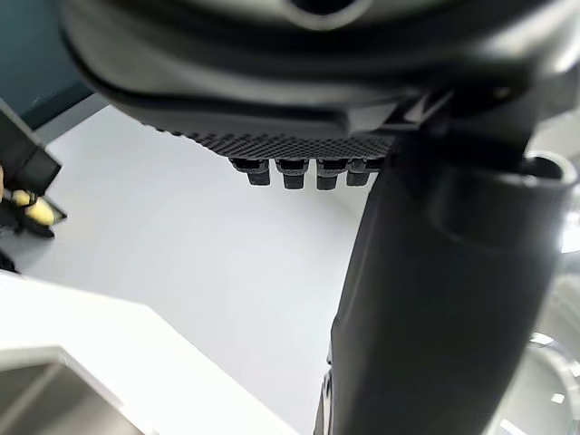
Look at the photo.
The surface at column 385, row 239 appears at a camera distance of 5.6 cm.
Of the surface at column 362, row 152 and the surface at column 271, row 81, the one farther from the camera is the surface at column 362, row 152.
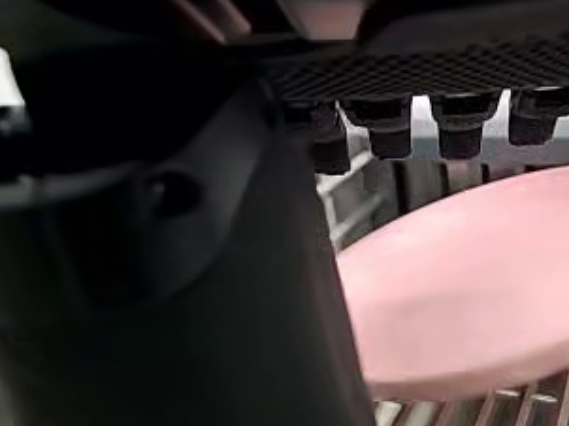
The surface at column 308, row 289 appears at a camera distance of 6.2 cm.
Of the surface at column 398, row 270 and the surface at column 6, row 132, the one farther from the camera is the surface at column 398, row 270.
